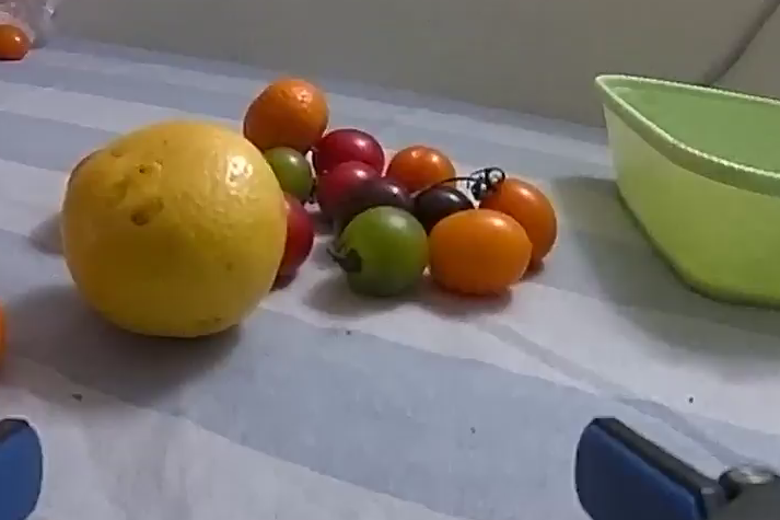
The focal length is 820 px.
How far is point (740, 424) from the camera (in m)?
0.20
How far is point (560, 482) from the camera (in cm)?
18.4
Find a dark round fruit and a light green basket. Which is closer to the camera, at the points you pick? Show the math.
Dark round fruit: pixel (371, 194), depth ≈ 28.4 cm
Light green basket: pixel (760, 198), depth ≈ 23.9 cm
Compare the depths: 23.9 < 28.4
Closer to the camera: light green basket
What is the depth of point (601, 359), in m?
0.24
